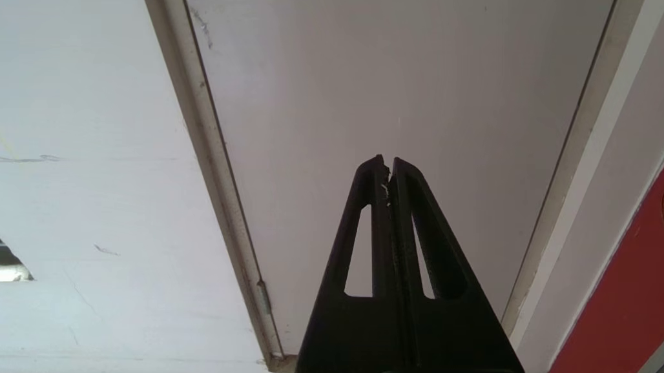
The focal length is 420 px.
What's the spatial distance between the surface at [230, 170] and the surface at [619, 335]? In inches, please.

25.9 in

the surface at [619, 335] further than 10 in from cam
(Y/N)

Y

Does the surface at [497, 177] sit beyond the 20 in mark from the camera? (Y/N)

Y

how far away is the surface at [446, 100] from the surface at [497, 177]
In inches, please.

6.2 in

